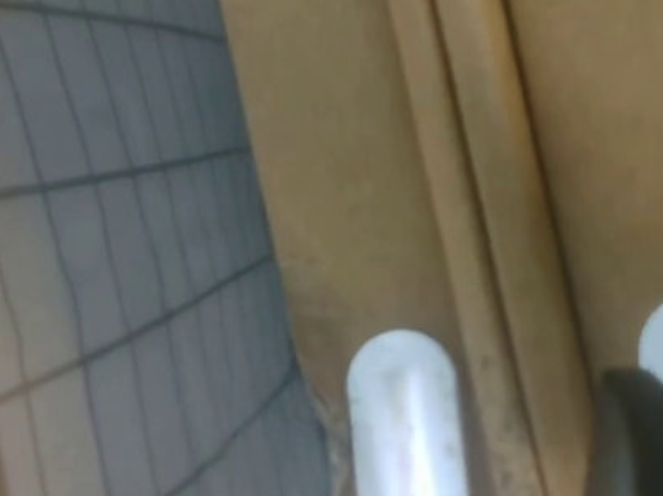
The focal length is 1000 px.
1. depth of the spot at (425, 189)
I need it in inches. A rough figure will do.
5 in
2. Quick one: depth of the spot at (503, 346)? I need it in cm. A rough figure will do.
13 cm
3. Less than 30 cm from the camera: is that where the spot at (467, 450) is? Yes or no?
yes
